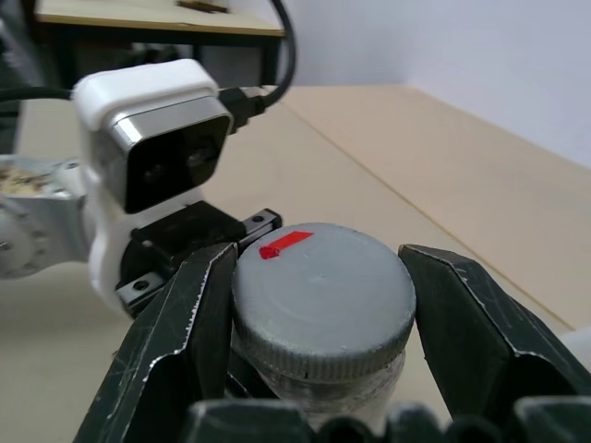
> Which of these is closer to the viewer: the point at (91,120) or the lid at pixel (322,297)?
The lid at pixel (322,297) is closer.
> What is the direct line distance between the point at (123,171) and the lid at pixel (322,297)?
Around 74 mm, point to point.
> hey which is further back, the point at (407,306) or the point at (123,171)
I think the point at (123,171).
